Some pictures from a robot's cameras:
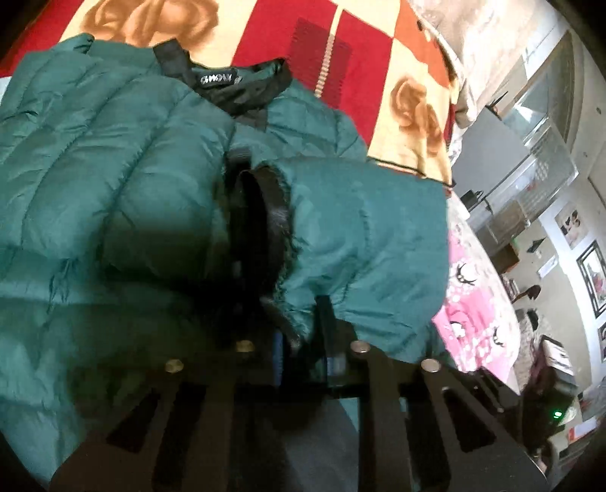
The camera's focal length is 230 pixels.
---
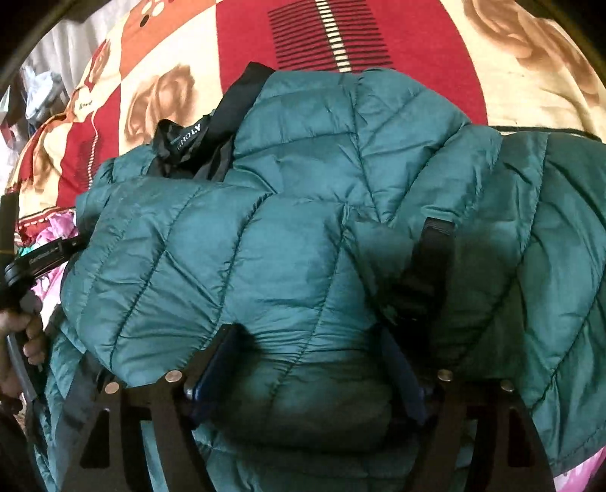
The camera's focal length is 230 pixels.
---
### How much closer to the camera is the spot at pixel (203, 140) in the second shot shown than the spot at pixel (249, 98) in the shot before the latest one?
3.1 cm

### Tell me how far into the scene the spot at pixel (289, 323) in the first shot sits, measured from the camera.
around 9.5 cm

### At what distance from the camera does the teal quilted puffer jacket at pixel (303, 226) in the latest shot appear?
around 11.7 cm

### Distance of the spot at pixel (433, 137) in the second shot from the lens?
around 11.2 cm

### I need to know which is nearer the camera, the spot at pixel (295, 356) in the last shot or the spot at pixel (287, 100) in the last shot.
the spot at pixel (295, 356) in the last shot

